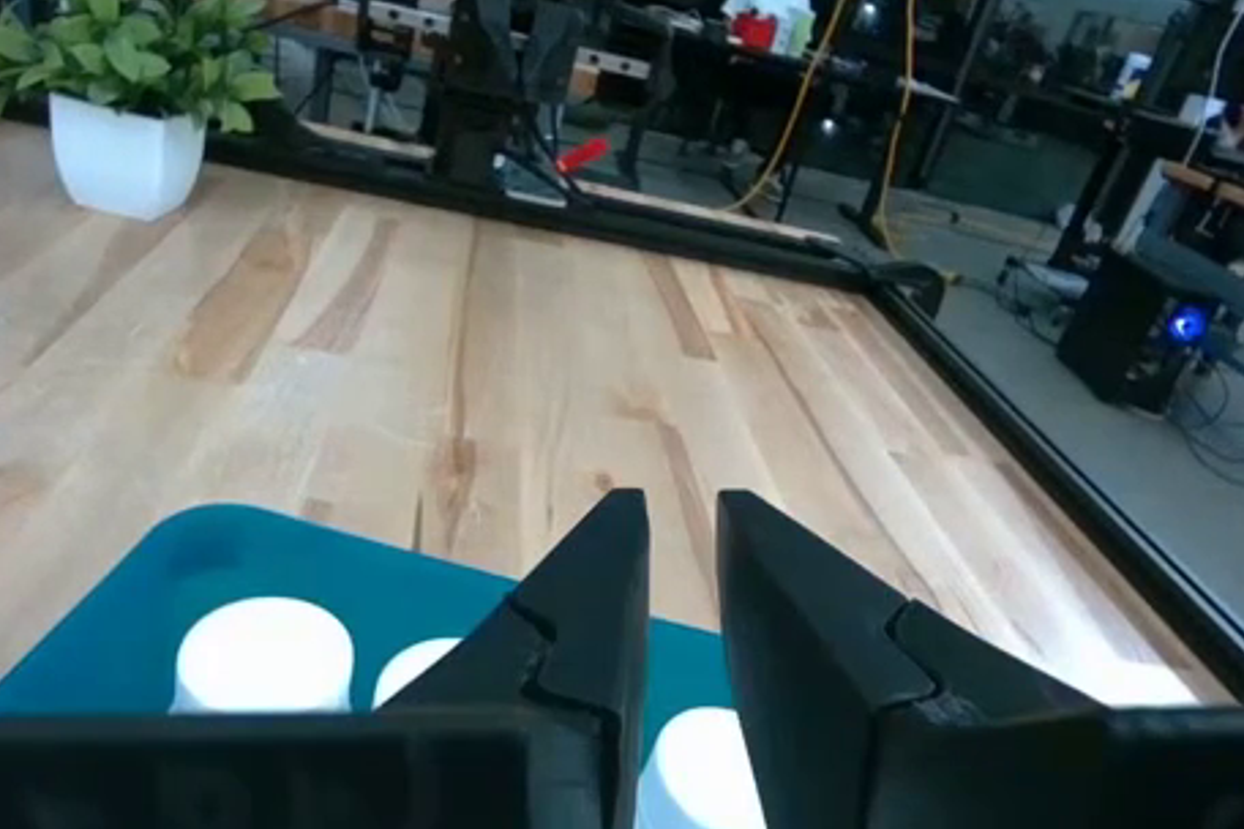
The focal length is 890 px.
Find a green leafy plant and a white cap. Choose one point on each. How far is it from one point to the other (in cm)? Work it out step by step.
Green leafy plant: at (145, 47), depth ~ 48.0 cm
White cap: at (268, 650), depth ~ 18.2 cm
Gap in the image plane ~ 30.1 cm
Depth gap = 48.0 - 18.2 = 29.8 cm
Distance = sqrt(gap in the image plane**2 + depth gap**2) = sqrt(30.1**2 + 29.8**2) = 42.4 cm
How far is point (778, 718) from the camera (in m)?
0.081
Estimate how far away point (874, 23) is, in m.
3.922
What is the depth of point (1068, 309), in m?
3.678
